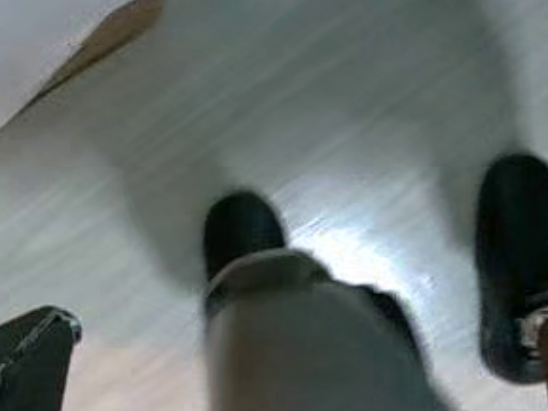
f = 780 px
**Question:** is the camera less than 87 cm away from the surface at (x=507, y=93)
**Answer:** Yes.

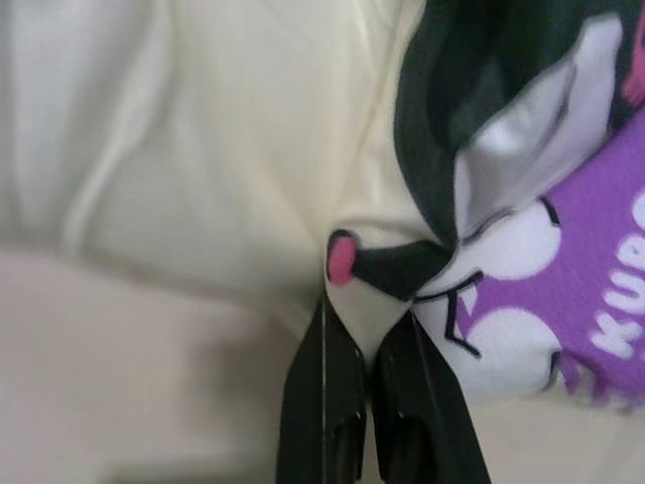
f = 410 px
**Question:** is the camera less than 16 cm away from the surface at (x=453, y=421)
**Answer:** Yes.

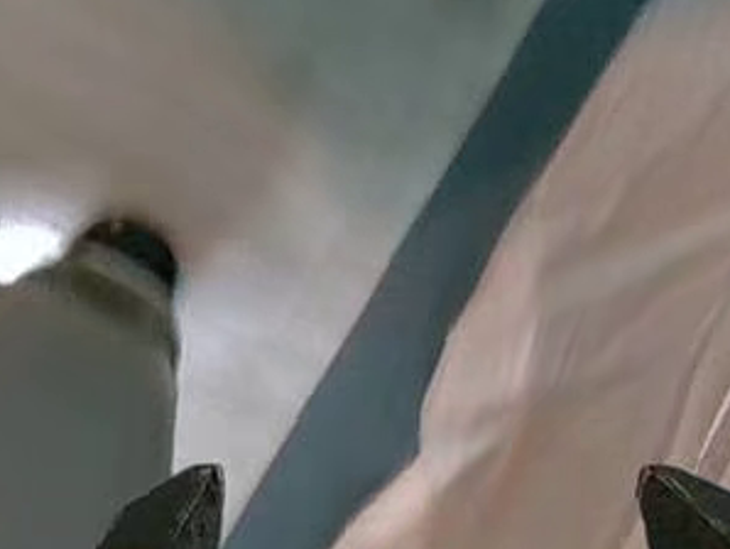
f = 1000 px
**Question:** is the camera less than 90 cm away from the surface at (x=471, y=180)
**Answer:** Yes.

